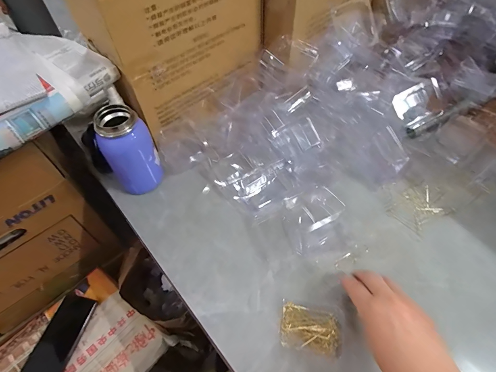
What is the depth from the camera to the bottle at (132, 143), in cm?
46.2
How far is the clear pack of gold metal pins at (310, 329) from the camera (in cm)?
36.8
